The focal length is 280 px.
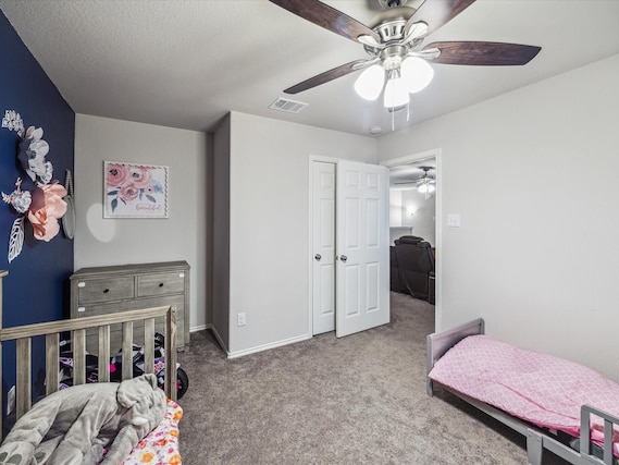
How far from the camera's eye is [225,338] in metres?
2.79

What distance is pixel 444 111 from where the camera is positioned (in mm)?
2665

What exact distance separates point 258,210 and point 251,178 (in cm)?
33

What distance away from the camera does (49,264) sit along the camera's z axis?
214 centimetres

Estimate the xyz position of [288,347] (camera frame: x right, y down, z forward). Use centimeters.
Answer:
(-22, 120, 290)

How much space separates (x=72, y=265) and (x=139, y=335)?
3.28ft

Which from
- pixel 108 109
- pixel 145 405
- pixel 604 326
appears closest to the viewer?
pixel 145 405

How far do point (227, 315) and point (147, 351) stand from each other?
1.30 m

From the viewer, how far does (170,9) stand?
1.39m

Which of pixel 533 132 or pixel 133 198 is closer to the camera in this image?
pixel 533 132

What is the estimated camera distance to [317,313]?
3.23 meters

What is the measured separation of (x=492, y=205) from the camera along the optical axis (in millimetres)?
2413

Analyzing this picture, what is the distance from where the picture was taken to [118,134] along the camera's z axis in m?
2.96

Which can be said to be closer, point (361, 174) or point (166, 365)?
point (166, 365)

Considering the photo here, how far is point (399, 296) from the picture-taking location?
473 centimetres

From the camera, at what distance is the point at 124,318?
1398 millimetres

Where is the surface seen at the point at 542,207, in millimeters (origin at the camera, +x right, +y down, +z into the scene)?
(1767, -189, 2111)

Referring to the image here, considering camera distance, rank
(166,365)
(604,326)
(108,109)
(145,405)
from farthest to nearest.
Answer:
1. (108,109)
2. (604,326)
3. (166,365)
4. (145,405)

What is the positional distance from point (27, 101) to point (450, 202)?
328 centimetres

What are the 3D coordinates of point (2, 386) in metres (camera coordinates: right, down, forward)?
(-1.54, 0.77, 1.41)

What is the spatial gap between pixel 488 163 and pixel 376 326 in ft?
7.11

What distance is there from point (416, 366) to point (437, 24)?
8.25 feet
